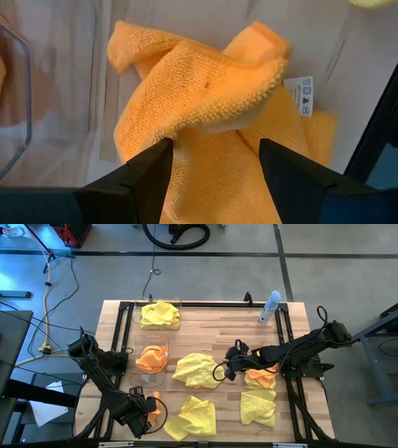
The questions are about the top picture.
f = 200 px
[INFO] offset from gripper axis to the bunched orange towel located at (x=205, y=93): 0.007 m to the left / 0.026 m up.
[INFO] gripper advance to level with the bunched orange towel located at (x=205, y=93): 0.020 m.
